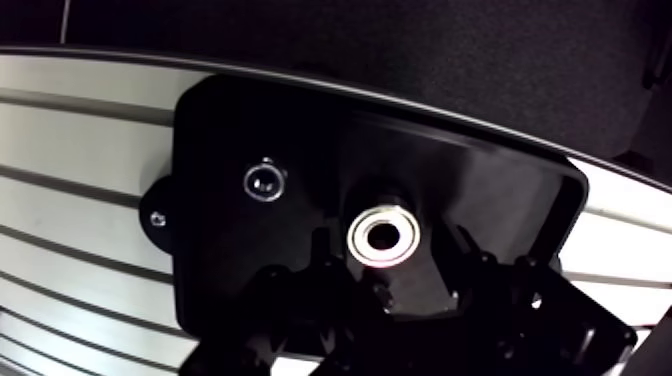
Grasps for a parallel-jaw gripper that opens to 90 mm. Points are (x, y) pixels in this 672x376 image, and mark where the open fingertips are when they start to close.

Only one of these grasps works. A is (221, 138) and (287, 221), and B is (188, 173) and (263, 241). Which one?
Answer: A

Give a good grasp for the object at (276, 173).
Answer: [[238, 129], [288, 218]]

